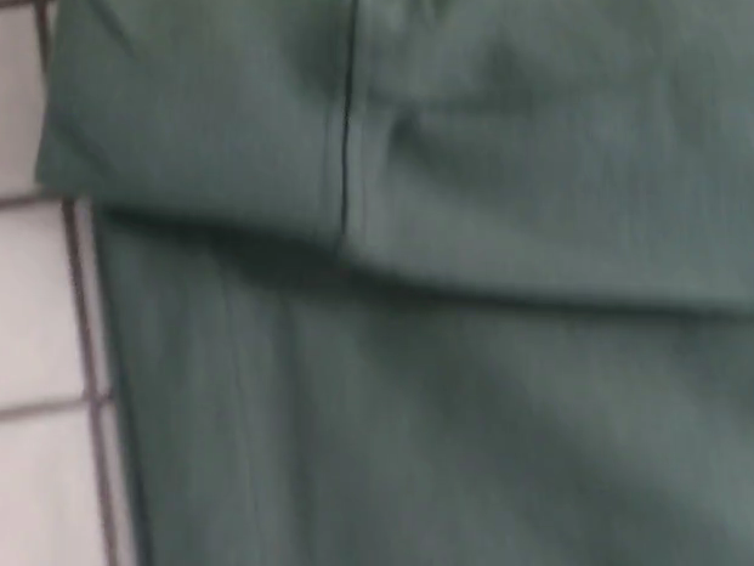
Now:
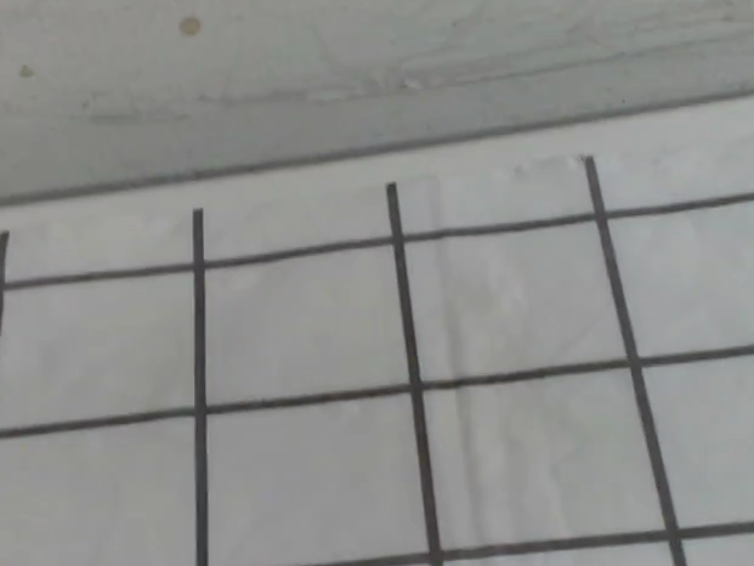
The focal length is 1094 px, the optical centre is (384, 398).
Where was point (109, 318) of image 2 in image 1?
out of view
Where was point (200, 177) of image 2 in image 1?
out of view
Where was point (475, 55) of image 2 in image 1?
out of view
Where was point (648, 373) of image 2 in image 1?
out of view
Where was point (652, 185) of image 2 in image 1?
out of view
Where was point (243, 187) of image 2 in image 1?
out of view
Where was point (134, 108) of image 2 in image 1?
out of view
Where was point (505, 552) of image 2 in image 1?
out of view
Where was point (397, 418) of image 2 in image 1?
out of view
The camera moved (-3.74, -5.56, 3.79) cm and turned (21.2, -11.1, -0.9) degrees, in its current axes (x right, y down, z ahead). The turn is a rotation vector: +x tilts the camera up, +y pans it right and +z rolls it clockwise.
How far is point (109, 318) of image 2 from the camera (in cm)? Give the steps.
In image 1: out of view, so can't triangulate
Depth ~ 25.0 cm
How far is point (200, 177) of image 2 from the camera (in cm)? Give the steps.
In image 1: out of view, so can't triangulate
Depth ~ 26.7 cm
